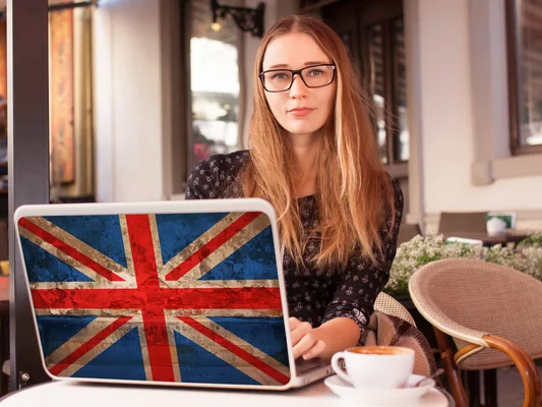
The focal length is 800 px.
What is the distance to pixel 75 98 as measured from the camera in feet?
33.0

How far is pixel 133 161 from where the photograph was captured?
927 cm

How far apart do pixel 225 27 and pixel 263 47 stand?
7.04m

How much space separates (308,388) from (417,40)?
5336 millimetres

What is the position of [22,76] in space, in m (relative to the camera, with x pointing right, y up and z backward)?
(-0.42, 0.21, -1.34)

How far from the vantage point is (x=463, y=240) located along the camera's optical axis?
2.82 metres

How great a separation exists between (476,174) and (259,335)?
4778 millimetres

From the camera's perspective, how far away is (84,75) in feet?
33.0

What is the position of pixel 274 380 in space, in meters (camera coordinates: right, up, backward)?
(0.00, -0.20, -0.89)

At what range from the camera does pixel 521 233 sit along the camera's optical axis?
4229 mm

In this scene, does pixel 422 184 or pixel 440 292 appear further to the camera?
pixel 422 184

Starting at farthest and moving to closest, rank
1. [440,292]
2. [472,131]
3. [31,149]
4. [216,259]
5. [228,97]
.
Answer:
[228,97] → [472,131] → [440,292] → [31,149] → [216,259]

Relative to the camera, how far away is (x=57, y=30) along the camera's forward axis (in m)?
10.3

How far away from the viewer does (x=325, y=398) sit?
0.90m

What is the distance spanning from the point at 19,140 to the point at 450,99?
4.73 meters

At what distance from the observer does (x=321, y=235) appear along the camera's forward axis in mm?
1416

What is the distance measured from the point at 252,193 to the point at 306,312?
25cm

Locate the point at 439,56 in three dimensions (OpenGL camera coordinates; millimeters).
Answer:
(1219, 1062, -5770)

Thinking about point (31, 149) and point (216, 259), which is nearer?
point (216, 259)

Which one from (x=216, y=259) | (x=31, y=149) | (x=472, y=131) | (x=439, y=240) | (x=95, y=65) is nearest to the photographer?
(x=216, y=259)

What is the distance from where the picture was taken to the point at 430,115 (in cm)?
587

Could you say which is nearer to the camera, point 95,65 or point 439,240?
point 439,240

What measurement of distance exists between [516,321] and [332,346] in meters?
1.23
